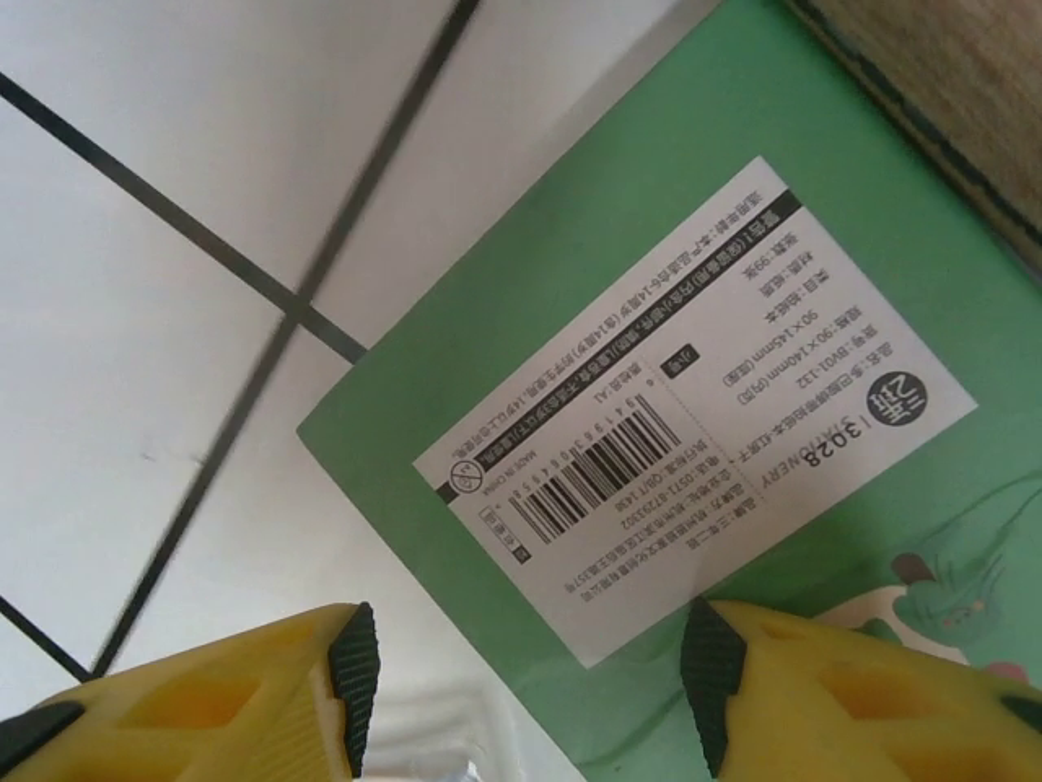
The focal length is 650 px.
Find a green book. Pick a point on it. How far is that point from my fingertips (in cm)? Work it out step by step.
Where the fingertips would meet: pixel (534, 635), depth ≈ 9.3 cm
Green book: pixel (733, 365), depth ≈ 8.5 cm
Forward = object depth − fingertip depth = 8.5 − 9.3 = -0.8 cm
Right of the fingertips ≈ 2.6 cm
Down from the fingertips ≈ -3.9 cm
Distance = √(forward² + right² + down²) = √((-0.8)² + 2.6² + (-3.9)²) = 4.8 cm
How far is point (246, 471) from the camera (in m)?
0.121
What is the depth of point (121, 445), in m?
0.127
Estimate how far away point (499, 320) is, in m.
0.093
